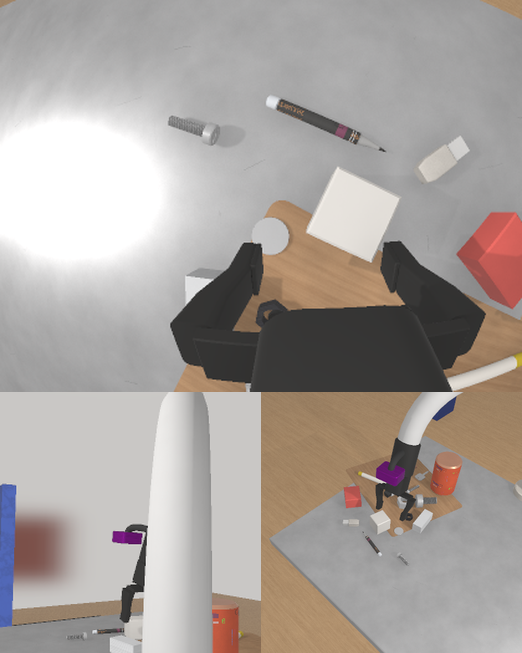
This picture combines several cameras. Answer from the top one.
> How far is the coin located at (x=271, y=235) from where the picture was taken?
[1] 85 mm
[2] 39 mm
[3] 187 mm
3
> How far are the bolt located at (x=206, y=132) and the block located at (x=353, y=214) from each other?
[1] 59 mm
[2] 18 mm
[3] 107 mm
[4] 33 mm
3
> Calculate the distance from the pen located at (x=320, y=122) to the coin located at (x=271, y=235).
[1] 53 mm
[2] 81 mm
2
